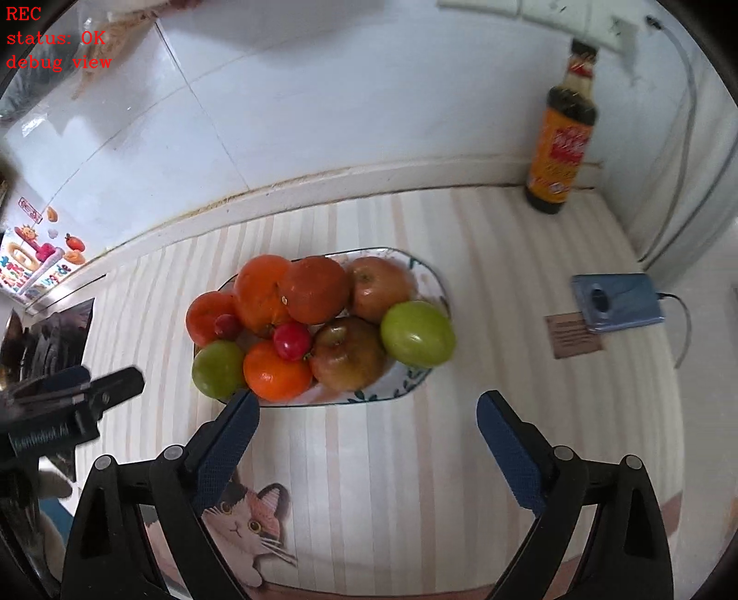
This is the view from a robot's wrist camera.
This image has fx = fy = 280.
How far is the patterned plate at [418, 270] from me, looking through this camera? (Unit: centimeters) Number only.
28.1
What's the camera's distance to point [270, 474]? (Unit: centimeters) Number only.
24.3
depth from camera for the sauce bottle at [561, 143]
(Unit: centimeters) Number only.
22.0
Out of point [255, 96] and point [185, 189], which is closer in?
point [255, 96]
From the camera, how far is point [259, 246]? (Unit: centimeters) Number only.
36.3
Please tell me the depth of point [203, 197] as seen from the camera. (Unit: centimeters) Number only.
34.6
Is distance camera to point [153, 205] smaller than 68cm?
Yes
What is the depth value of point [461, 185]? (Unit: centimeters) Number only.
35.9
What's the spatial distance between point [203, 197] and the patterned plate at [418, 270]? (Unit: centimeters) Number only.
32.6
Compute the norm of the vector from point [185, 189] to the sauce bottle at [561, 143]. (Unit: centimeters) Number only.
49.1
